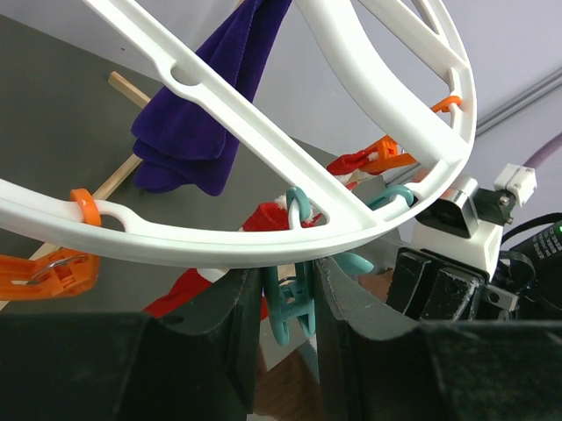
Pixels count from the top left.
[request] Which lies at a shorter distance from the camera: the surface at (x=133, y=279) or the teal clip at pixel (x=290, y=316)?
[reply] The teal clip at pixel (x=290, y=316), by the look of it.
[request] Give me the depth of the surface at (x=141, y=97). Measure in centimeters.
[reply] Around 64.7cm.
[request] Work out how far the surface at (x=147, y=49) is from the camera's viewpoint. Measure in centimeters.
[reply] Looks like 11.6cm.
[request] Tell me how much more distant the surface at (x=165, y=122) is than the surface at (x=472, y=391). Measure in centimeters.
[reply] by 36.8cm
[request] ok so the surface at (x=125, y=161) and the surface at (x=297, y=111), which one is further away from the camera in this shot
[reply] That would be the surface at (x=297, y=111).
